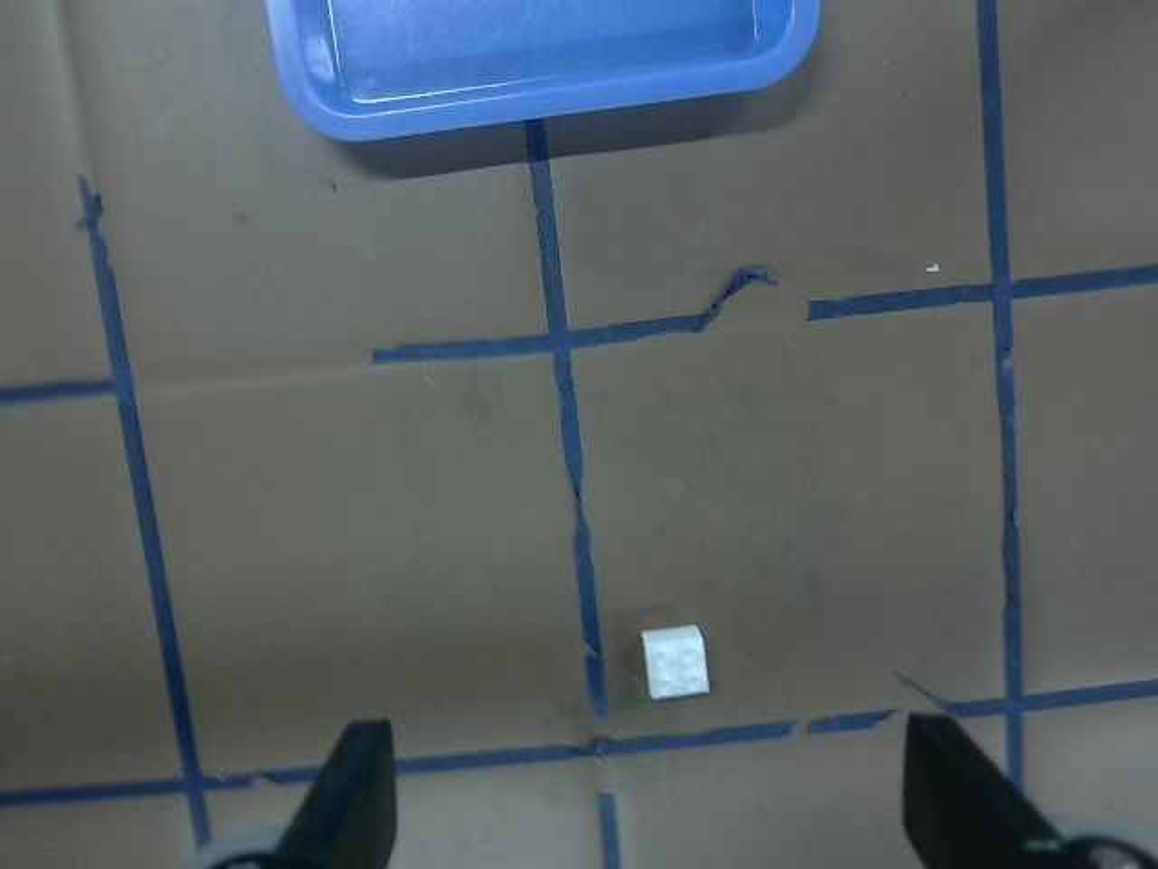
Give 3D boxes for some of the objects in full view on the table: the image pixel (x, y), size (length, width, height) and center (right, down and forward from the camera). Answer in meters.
- white cube: [675, 658], [0.034, 0.032, 0.024], [0.053, 0.124, 0.464] m

